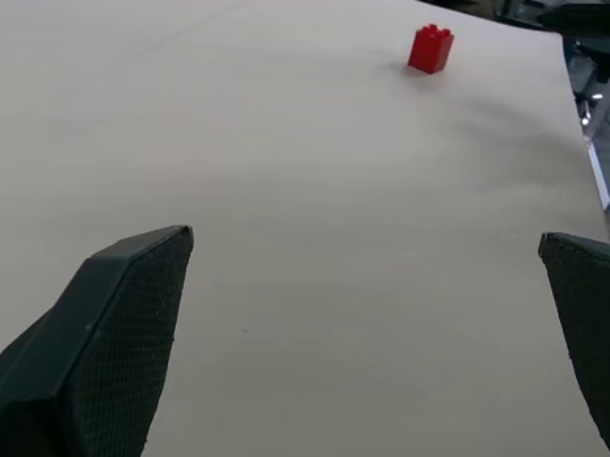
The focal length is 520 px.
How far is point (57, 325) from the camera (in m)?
0.06
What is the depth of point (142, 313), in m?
0.07
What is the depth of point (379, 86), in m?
0.49
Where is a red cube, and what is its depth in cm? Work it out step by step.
Location: (429, 46)
Edge pixels: (423, 71), (437, 27)
Apparent size = sqrt((437 - 423)**2 + (71 - 27)**2) = 46 px
Physical size ~ 4.5 cm
Depth = focal length * physical size / apparent size = 520 * 4.5 / 46 = 50.9 cm
